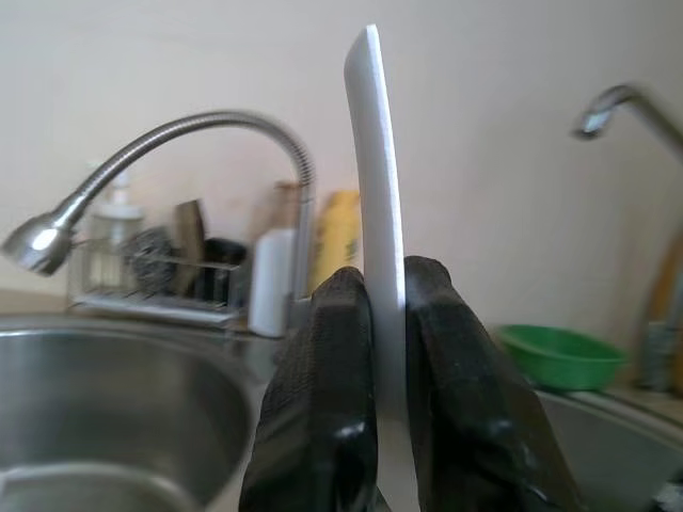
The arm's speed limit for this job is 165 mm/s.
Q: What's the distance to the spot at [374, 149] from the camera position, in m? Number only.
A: 0.082
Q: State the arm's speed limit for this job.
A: 165 mm/s.
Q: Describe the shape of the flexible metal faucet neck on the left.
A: It is curved in an arch that bends down to the spray head.
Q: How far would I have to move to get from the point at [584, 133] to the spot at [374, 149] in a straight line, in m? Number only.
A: 0.428
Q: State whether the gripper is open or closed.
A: The gripper is closed on a thin, flat object.
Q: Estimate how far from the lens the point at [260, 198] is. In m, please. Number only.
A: 0.566
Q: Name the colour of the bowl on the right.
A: Green.
